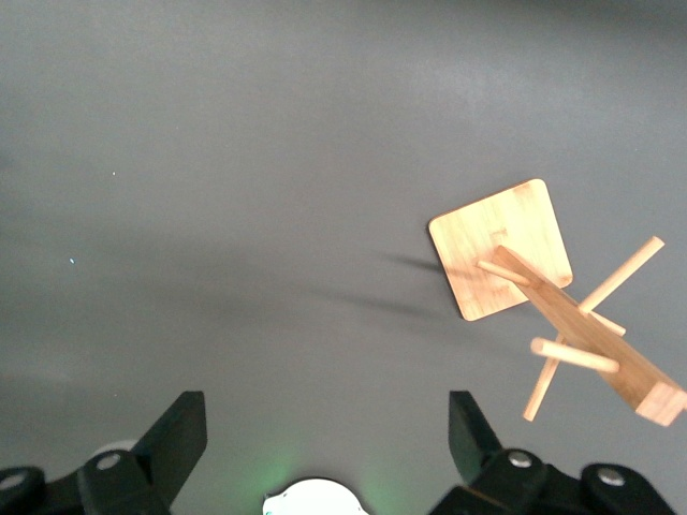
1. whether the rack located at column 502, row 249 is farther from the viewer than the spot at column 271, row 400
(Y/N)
N
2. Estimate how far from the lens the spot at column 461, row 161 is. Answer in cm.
54.3 cm
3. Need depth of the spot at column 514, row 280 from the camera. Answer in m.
0.428 m
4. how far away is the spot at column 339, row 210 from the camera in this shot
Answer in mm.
567 mm
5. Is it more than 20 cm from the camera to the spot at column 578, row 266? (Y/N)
Y
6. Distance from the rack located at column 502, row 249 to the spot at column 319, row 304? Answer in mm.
263 mm
